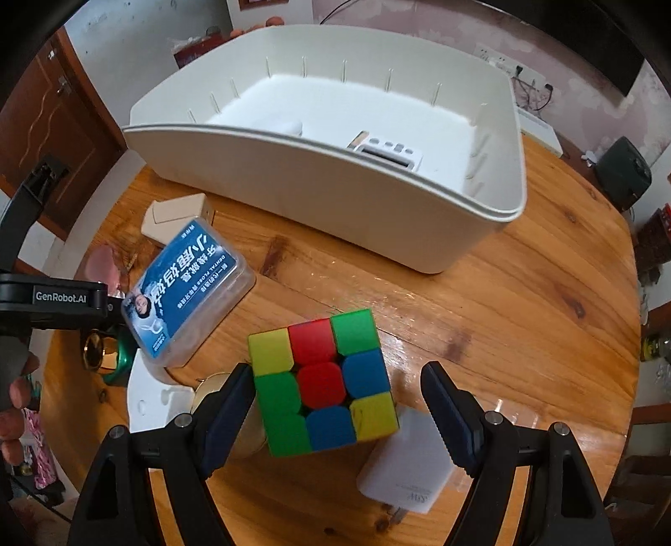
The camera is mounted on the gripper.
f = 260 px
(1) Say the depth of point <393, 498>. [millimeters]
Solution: 100mm
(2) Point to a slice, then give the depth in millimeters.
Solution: I can't answer that: there isn't a slice in the photo.
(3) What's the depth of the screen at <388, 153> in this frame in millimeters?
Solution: 164mm
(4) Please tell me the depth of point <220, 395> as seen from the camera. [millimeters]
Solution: 84mm
